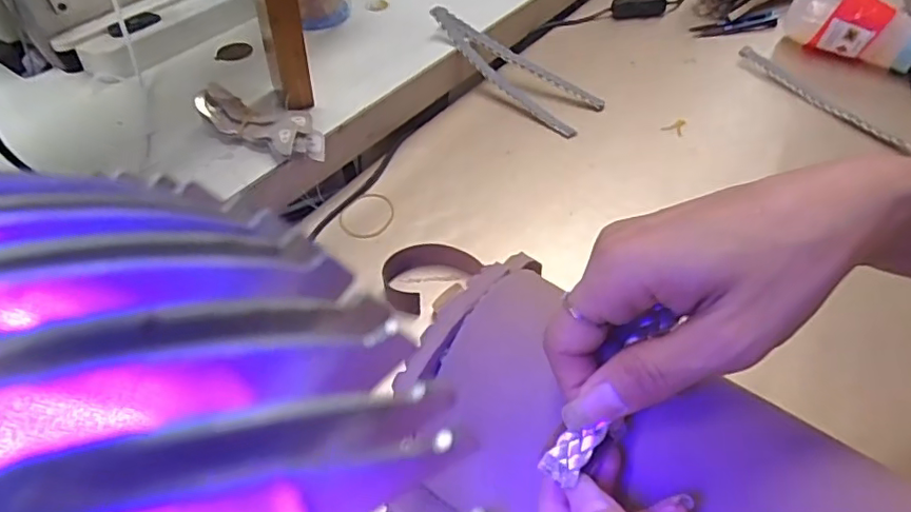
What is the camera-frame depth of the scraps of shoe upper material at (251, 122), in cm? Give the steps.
Opposite edges: (193, 104), (325, 145)
Real size across the line of sight ≈ 11.3 cm
Apparent size = √((325 - 193)² + (145 - 104)²) = 138 px
Focal length ≈ 610 px
Depth = focal length × real size / apparent size = 610 × 11.3 / 138 = 49.9 cm
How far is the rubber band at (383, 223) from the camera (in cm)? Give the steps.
Opposite edges: (338, 216), (394, 216)
Real size across the line of sight ≈ 4.5 cm
Apparent size = 394 - 338 = 56 px
Depth = focal length × real size / apparent size = 610 × 4.5 / 56 = 49.0 cm
